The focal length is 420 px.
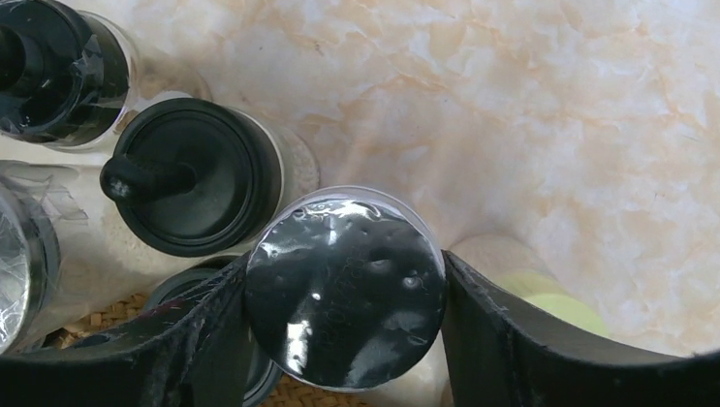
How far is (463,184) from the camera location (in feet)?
0.85

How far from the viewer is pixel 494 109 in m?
0.25

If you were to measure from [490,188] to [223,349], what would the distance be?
201 millimetres

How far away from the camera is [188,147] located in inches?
6.18

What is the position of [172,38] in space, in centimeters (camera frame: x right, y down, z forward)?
(-12.1, -10.6, 26.8)

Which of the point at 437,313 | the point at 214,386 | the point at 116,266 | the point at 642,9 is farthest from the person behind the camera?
the point at 642,9

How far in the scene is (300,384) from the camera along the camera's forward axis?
25.6cm

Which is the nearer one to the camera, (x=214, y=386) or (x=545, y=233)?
(x=214, y=386)

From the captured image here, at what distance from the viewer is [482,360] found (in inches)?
3.62

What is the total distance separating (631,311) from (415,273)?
21.3 cm

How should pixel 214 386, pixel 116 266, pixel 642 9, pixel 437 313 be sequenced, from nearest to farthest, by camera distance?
pixel 214 386
pixel 437 313
pixel 116 266
pixel 642 9

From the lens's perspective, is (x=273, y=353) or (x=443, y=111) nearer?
(x=273, y=353)

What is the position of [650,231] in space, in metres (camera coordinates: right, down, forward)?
(0.176, 0.017, 0.251)

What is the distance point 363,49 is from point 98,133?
154mm

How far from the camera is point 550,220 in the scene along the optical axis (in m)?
0.26

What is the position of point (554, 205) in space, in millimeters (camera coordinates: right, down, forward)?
(119, 1, 255)

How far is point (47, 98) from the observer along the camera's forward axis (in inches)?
6.34

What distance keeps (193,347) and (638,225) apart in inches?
10.42

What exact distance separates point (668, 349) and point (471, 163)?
0.17 m

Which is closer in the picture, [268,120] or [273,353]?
[273,353]

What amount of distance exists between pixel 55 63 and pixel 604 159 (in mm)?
280

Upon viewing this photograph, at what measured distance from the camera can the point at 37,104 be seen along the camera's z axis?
0.529 ft

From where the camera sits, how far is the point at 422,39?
10.02 inches
